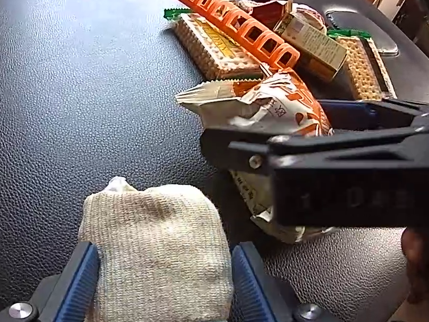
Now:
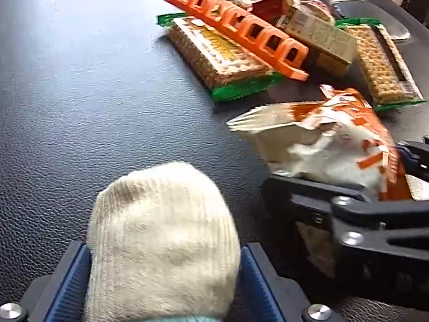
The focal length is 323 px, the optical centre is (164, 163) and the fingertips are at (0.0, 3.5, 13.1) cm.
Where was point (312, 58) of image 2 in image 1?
[303, 63]
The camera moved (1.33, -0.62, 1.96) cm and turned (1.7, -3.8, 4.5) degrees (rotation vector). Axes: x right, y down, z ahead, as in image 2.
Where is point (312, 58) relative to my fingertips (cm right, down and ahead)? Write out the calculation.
In image 1: (303, 63)
Lens distortion: too large to triangulate
Depth ≈ 25.1 cm
Right of the camera ≈ 13.0 cm
Down from the camera ≈ -9.2 cm
From the fingertips = (right, down, depth) - fingertips = (13.0, -9.2, 25.1) - (0.0, 3.5, 13.1) = (13.0, -12.7, 12.0) cm
Would the fingertips close on that exact spot? no
